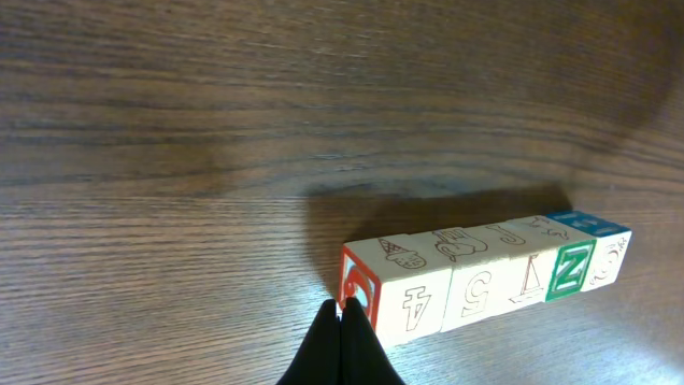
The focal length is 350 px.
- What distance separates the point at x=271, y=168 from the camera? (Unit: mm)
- 119 millimetres
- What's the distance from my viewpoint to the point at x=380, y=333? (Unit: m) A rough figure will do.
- 0.12 metres
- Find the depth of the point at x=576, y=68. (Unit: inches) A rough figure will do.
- 7 inches
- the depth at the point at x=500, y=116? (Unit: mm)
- 158 millimetres
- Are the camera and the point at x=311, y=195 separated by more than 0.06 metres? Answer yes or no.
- Yes
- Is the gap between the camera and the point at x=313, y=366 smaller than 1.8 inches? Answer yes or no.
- No
